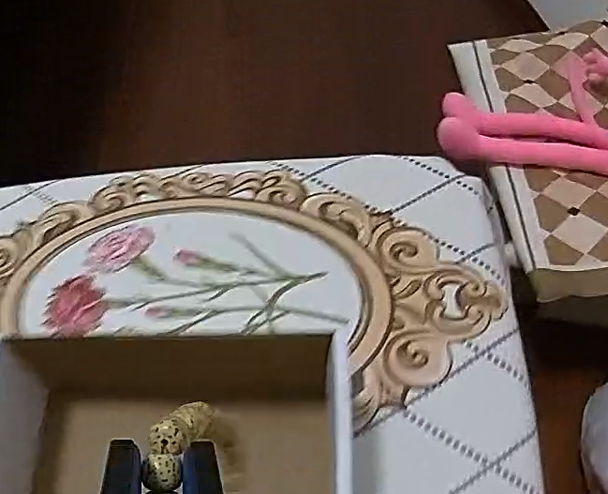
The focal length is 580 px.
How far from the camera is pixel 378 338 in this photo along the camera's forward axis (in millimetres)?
342

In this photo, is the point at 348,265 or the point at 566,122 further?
the point at 566,122

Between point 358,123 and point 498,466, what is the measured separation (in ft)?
2.886

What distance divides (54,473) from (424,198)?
30.1cm

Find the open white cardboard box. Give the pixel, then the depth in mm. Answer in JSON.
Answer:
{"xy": [15, 424], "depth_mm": 274}

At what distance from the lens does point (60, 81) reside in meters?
1.226

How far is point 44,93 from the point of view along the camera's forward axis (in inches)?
47.38

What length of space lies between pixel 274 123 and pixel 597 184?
618 millimetres

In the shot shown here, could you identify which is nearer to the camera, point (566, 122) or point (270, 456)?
point (270, 456)

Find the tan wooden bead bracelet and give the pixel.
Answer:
(184, 433)

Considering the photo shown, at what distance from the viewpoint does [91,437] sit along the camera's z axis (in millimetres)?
302

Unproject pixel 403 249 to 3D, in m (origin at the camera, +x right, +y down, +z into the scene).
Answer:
(0.066, 0.001, 0.380)

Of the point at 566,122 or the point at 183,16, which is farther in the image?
the point at 183,16

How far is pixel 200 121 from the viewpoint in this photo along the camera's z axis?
111.3 centimetres

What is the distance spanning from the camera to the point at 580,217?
68.1 cm

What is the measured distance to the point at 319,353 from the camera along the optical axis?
281mm

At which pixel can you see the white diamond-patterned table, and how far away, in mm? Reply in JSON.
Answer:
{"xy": [446, 424], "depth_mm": 310}

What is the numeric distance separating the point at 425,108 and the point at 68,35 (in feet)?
2.973

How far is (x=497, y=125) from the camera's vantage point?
0.750 metres

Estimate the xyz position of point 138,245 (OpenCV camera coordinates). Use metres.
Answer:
(-0.113, -0.002, 0.385)
